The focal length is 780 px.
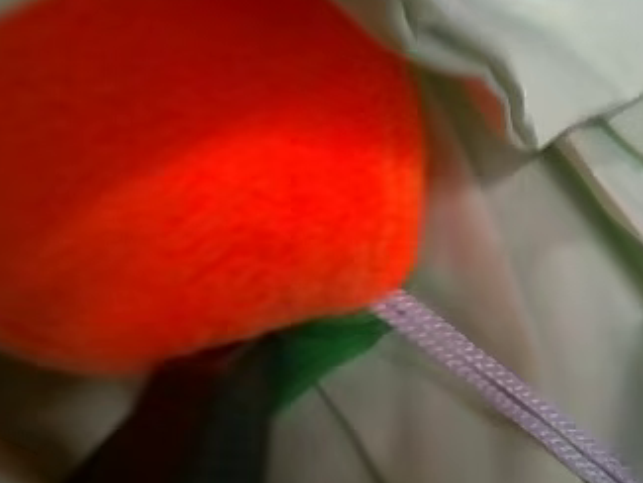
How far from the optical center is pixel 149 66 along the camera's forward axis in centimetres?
7.5

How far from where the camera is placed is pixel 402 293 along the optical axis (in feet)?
0.33

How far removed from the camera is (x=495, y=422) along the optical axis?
9.8 cm

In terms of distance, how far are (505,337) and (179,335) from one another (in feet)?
0.14

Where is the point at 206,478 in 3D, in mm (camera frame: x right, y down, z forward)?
(-10, 21, 69)

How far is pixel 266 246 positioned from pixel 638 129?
6.2cm

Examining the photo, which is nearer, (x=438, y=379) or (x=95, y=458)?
(x=95, y=458)

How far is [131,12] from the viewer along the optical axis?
7.5 cm

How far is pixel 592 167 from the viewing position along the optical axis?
107 millimetres

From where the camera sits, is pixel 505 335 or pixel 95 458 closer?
pixel 95 458

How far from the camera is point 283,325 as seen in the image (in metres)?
0.09

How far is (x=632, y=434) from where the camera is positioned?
0.321 ft

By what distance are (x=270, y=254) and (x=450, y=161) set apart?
0.114 feet

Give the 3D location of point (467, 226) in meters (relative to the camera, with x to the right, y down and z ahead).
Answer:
(0.020, -0.002, 0.103)

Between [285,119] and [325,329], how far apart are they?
0.101ft

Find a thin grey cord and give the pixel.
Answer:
(549, 422)

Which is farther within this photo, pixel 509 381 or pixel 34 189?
pixel 509 381

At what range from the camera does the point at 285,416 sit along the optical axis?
10.0 cm
